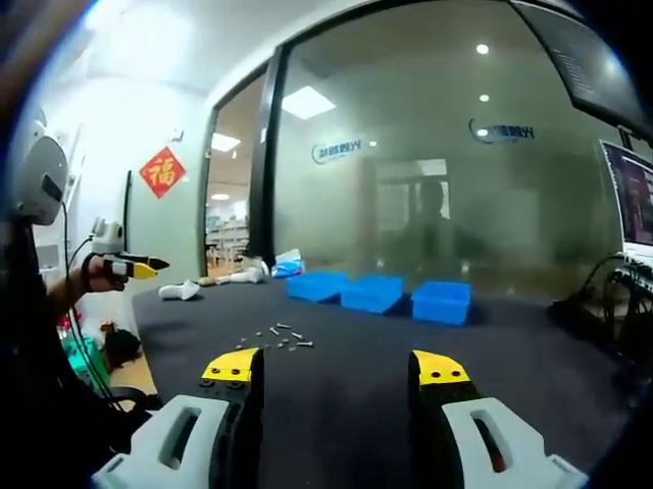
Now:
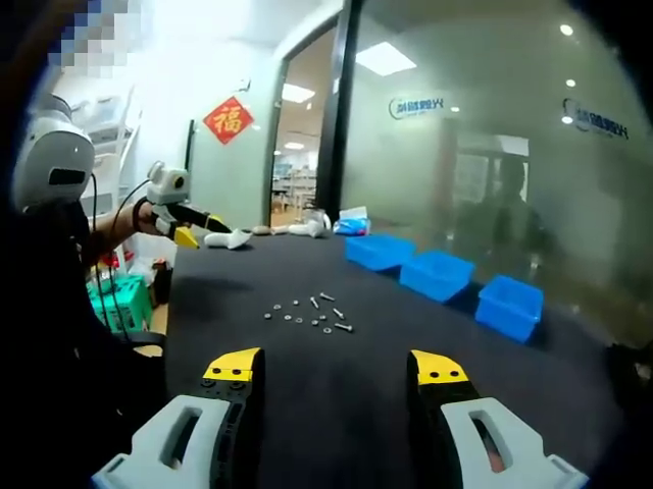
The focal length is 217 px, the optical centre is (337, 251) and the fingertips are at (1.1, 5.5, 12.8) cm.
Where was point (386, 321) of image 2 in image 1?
[338, 334]
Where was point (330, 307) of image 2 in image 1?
[288, 332]
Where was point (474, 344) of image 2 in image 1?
[417, 335]
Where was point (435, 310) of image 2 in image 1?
[376, 320]
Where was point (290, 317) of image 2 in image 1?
[258, 344]
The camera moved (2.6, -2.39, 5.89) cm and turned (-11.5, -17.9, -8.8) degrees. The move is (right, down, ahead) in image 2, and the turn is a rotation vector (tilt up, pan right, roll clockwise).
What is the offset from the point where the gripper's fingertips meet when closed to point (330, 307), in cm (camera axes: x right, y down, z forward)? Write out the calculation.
Same point in image 1: (288, 332)
Lens distortion: too large to triangulate
Depth by eye ≈ 32.9 cm
Right of the camera ≈ -1.1 cm
Down from the camera ≈ 8.7 cm
Offset = (right, down, depth) - fingertips = (-1.1, 8.7, 32.9) - (1.1, 5.5, 12.8) = (-2.2, 3.2, 20.1) cm
Between the fingers? no
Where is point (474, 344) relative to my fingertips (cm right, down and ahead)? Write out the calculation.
Same point in image 1: (417, 335)
Lens distortion: too large to triangulate
Depth by eye ≈ 24.2 cm
Right of the camera ≈ 19.6 cm
Down from the camera ≈ 13.4 cm
Offset = (right, down, depth) - fingertips = (19.6, 13.4, 24.2) - (1.1, 5.5, 12.8) = (18.5, 7.9, 11.4) cm
Between the fingers? no
